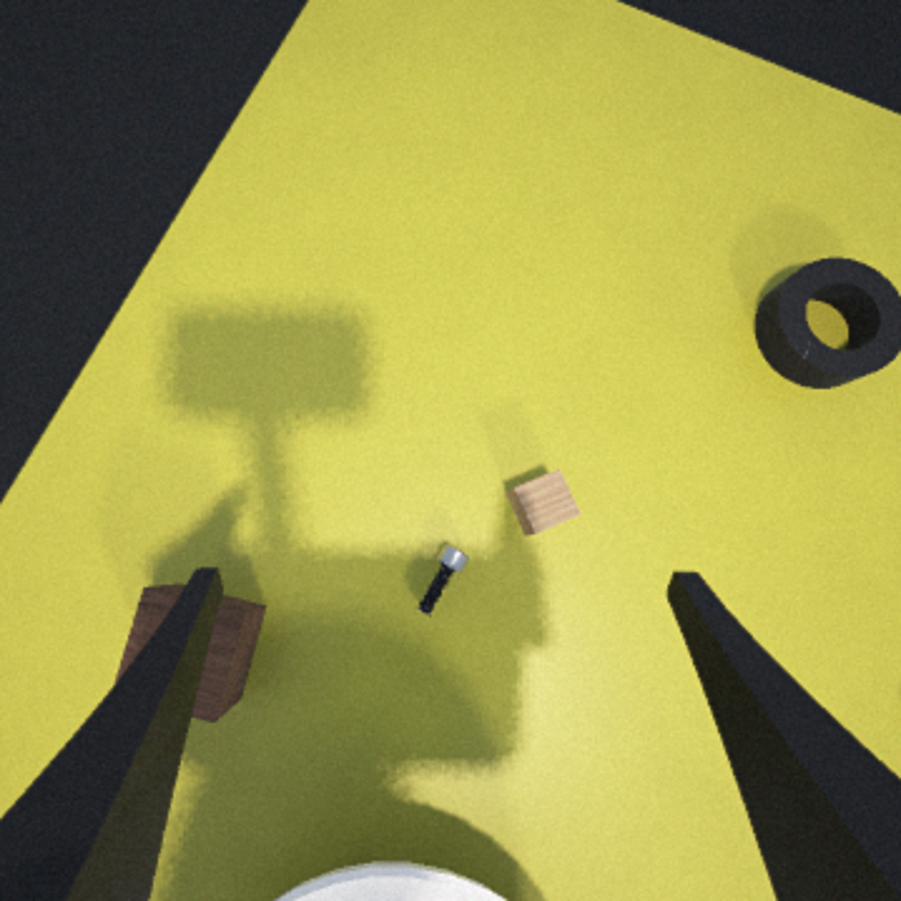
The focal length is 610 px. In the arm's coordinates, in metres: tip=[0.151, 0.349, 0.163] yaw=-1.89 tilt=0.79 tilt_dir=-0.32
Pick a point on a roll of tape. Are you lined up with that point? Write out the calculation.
Roll of tape: at (859, 312)
Spot straight below the gripper: (419, 570)
Error right in the picture ≈ 0.200 m
Error up in the picture ≈ 0.118 m
Picture right, in the arm's axes = (cos(yaw), sin(yaw)) = (cos(-1.89), sin(-1.89)) = (-0.314, -0.949)
Picture up, in the arm's axes = (-sin(yaw), cos(yaw)) = (0.949, -0.314)
Move = error right * picture right + error up * picture up = 0.200 * (-0.314, -0.949) + 0.118 * (0.949, -0.314) = (0.049, -0.227) m
Target = tip + move = (0.151, 0.349) + (0.049, -0.227) = (0.200, 0.122) m
Length of the move = sqrt(0.049^2 + (-0.227)^2) = 0.232 m
Lined up (within 0.02 m)? 0.232 >= 0.02, so no
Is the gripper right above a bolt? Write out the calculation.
Bolt: at (450, 565)
Spot straight below the gripper: (419, 570)
Error right in the picture ≈ 0.012 m
Error up in the picture ≈ 0.002 m
Picture right, in the arm's axes = (cos(yaw), sin(yaw)) = (cos(-1.89), sin(-1.89)) = (-0.314, -0.949)
Picture up, in the arm's axes = (-sin(yaw), cos(yaw)) = (0.949, -0.314)
Move = error right * picture right + error up * picture up = 0.012 * (-0.314, -0.949) + 0.002 * (0.949, -0.314) = (-0.002, -0.012) m
Target = tip + move = (0.151, 0.349) + (-0.002, -0.012) = (0.149, 0.337) m
Length of the move = sqrt((-0.002)^2 + (-0.012)^2) = 0.012 m
Lined up (within 0.02 m)? 0.012 < 0.02, so yes
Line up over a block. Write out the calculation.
Block: at (543, 503)
Spot straight below the gripper: (419, 570)
Error right in the picture ≈ 0.051 m
Error up in the picture ≈ 0.028 m
Picture right, in the arm's axes = (cos(yaw), sin(yaw)) = (cos(-1.89), sin(-1.89)) = (-0.314, -0.949)
Picture up, in the arm's axes = (-sin(yaw), cos(yaw)) = (0.949, -0.314)
Move = error right * picture right + error up * picture up = 0.051 * (-0.314, -0.949) + 0.028 * (0.949, -0.314) = (0.011, -0.057) m
Target = tip + move = (0.151, 0.349) + (0.011, -0.057) = (0.162, 0.292) m
Length of the move = sqrt(0.011^2 + (-0.057)^2) = 0.058 m
Lined up to begin with (within 0.02 m)? 0.058 >= 0.02, so no
